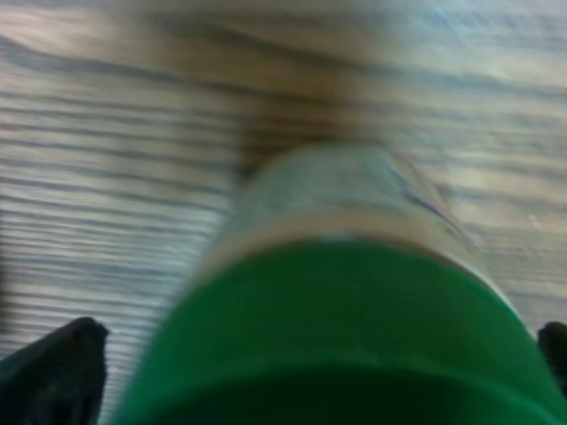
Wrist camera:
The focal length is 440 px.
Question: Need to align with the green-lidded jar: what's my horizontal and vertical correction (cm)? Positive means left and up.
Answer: (-0.2, +3.6)

